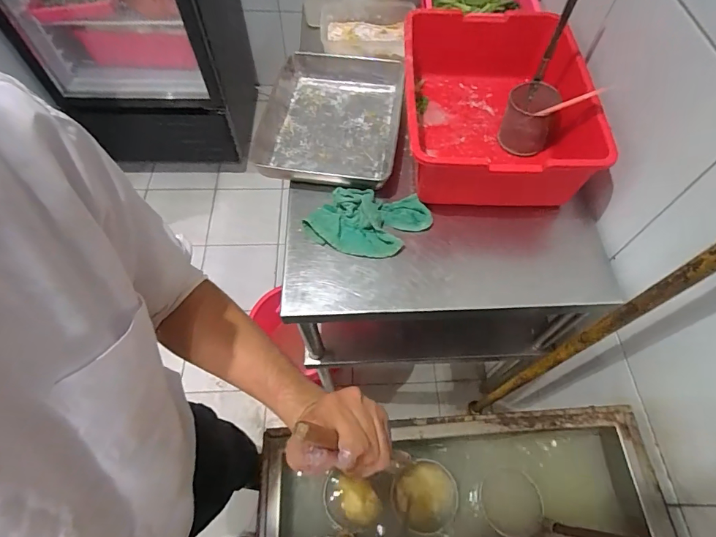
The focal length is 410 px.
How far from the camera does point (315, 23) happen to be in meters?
1.05

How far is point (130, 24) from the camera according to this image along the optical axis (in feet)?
4.29

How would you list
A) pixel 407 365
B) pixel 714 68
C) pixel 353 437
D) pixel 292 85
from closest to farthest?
1. pixel 353 437
2. pixel 714 68
3. pixel 292 85
4. pixel 407 365

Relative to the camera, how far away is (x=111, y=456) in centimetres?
34.2

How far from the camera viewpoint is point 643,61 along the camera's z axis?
71.6 centimetres

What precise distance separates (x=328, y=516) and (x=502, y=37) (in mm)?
972

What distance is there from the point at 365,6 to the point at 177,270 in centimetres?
89.0

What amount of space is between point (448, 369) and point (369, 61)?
1060mm

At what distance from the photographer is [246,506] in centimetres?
124.1

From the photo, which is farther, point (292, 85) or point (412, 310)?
point (292, 85)

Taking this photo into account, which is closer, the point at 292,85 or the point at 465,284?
the point at 465,284

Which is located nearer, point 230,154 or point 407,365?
point 407,365

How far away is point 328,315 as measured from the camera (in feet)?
2.32

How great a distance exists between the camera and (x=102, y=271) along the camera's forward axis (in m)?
0.29

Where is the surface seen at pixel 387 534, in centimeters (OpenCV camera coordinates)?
(4.5, 39.9, 63.2)

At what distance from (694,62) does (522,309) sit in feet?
1.60

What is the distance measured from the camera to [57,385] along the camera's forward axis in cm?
28.1

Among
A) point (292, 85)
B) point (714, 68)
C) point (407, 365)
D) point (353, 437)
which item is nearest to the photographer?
point (353, 437)

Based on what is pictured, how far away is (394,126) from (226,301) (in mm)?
585

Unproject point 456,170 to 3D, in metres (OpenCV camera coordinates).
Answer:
(0.193, -0.192, 0.788)

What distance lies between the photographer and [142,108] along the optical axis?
59.79 inches

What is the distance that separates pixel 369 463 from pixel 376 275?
0.40m

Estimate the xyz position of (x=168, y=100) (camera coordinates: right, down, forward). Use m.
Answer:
(-0.692, -0.617, 1.525)
